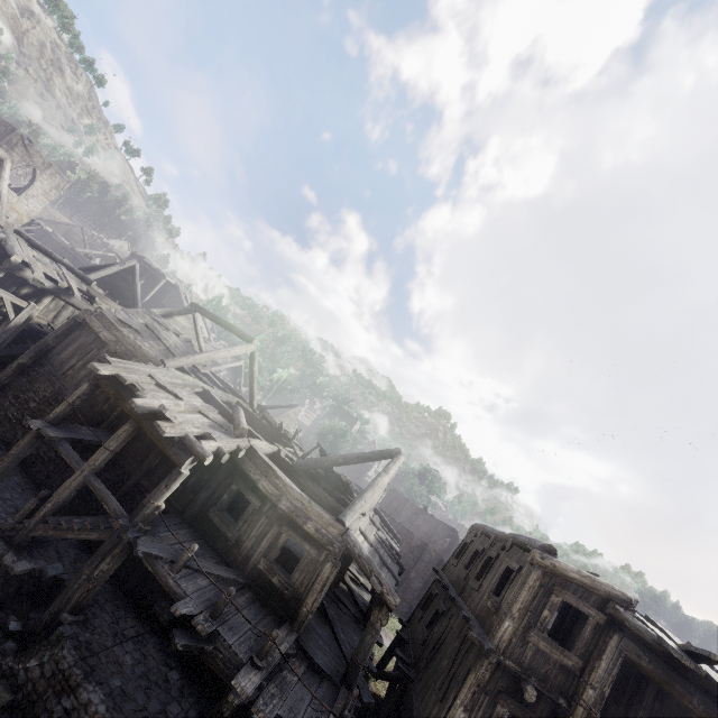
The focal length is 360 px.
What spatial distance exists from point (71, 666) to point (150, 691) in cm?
207

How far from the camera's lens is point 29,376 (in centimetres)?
1458

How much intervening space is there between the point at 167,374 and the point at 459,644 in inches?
514

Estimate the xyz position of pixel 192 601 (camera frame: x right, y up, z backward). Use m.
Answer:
(-4.10, -5.97, -8.83)

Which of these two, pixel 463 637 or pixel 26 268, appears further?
pixel 26 268

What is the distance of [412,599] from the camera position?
28328 millimetres

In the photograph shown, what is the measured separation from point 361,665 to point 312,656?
140 cm

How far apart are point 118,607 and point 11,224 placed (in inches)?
1093

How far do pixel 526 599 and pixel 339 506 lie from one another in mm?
6889

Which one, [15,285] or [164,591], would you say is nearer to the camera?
[164,591]

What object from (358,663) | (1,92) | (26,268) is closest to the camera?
(358,663)

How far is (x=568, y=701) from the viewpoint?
856 cm

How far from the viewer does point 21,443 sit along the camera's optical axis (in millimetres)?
11023

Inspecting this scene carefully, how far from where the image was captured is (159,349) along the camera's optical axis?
1515 cm

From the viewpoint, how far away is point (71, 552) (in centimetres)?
1121

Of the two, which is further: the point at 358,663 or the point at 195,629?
the point at 358,663

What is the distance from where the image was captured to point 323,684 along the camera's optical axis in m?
9.58

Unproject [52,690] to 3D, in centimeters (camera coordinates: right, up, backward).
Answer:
(-674, -729, -789)

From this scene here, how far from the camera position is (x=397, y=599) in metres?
10.5

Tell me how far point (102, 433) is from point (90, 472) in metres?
2.81

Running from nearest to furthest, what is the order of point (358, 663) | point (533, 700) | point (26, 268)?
1. point (533, 700)
2. point (358, 663)
3. point (26, 268)

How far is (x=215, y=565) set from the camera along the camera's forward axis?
10.5 m

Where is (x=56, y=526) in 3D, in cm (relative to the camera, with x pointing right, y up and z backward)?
(-840, -466, -997)
